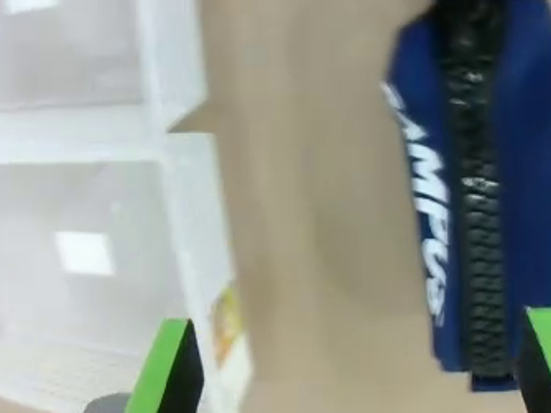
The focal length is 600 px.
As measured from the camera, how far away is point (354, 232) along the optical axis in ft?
1.219

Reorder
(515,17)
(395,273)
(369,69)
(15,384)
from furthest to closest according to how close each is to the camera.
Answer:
1. (15,384)
2. (395,273)
3. (369,69)
4. (515,17)

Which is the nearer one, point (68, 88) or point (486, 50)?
point (486, 50)

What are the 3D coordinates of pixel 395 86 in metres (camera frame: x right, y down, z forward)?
(0.051, -0.052, 0.250)

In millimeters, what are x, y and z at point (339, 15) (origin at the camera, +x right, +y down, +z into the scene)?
(35, -107, 323)

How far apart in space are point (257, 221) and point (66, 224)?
0.543 feet

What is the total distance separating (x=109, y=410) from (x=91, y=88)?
329 millimetres

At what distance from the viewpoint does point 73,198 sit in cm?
44.1

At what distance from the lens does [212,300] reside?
0.371 m

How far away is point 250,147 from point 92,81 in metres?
0.124

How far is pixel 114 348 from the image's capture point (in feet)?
1.606

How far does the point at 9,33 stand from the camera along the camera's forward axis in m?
0.409

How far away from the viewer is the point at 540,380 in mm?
113

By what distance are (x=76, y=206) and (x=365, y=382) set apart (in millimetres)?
252

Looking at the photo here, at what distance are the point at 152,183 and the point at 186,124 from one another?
5.3 cm

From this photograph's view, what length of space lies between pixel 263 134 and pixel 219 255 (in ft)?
0.282

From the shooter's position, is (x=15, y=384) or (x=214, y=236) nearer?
(x=214, y=236)

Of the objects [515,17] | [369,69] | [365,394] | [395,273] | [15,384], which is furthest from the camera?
[15,384]

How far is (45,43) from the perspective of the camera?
400mm

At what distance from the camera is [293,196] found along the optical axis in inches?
14.84

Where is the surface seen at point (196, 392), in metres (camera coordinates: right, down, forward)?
(-0.019, 0.042, 0.131)

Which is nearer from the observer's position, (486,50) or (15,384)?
(486,50)

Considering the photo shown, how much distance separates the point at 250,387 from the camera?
45.6cm
